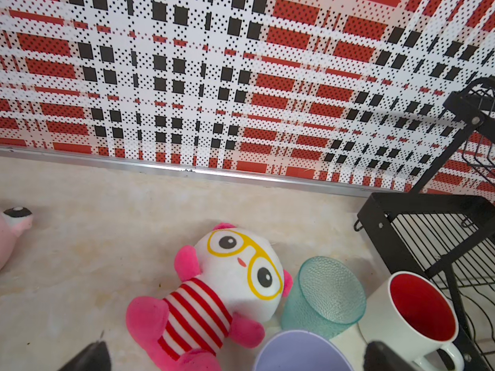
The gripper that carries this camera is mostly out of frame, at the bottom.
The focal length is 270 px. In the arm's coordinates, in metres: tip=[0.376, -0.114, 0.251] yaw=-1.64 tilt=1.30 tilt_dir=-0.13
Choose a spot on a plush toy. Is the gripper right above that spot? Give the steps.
Plush toy: pixel (236, 281)
Going straight down, the gripper lands: below the image
Offset right in the image ≈ 0.034 m
Offset up in the image ≈ 0.132 m
Image right, in the arm's axes = (cos(yaw), sin(yaw)) = (cos(-1.64), sin(-1.64)) = (-0.069, -0.998)
Image up, in the arm's axes = (-sin(yaw), cos(yaw)) = (0.998, -0.069)
Move = offset right * image right + offset up * image up = 0.034 * (-0.069, -0.998) + 0.132 * (0.998, -0.069) = (0.129, -0.043) m
Goal = tip + move = (0.376, -0.114) + (0.129, -0.043) = (0.505, -0.157) m
Distance to move = sqrt(0.129^2 + (-0.043)^2) = 0.136 m
Lined up (within 0.02 m)? 0.136 >= 0.02, so no
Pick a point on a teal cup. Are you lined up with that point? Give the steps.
Teal cup: pixel (327, 299)
Going straight down, the gripper lands: below the image
Offset right in the image ≈ 0.127 m
Offset up in the image ≈ 0.109 m
Image right, in the arm's axes = (cos(yaw), sin(yaw)) = (cos(-1.64), sin(-1.64)) = (-0.069, -0.998)
Image up, in the arm's axes = (-sin(yaw), cos(yaw)) = (0.998, -0.069)
Move = offset right * image right + offset up * image up = 0.127 * (-0.069, -0.998) + 0.109 * (0.998, -0.069) = (0.100, -0.134) m
Goal = tip + move = (0.376, -0.114) + (0.100, -0.134) = (0.476, -0.248) m
Distance to move = sqrt(0.100^2 + (-0.134)^2) = 0.167 m
Lined up (within 0.02 m)? 0.167 >= 0.02, so no
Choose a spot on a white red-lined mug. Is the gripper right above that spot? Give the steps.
White red-lined mug: pixel (422, 312)
Going straight down, the gripper lands: below the image
Offset right in the image ≈ 0.292 m
Offset up in the image ≈ 0.135 m
Image right, in the arm's axes = (cos(yaw), sin(yaw)) = (cos(-1.64), sin(-1.64)) = (-0.069, -0.998)
Image up, in the arm's axes = (-sin(yaw), cos(yaw)) = (0.998, -0.069)
Move = offset right * image right + offset up * image up = 0.292 * (-0.069, -0.998) + 0.135 * (0.998, -0.069) = (0.115, -0.301) m
Goal = tip + move = (0.376, -0.114) + (0.115, -0.301) = (0.491, -0.415) m
Distance to move = sqrt(0.115^2 + (-0.301)^2) = 0.322 m
Lined up (within 0.02 m)? 0.322 >= 0.02, so no
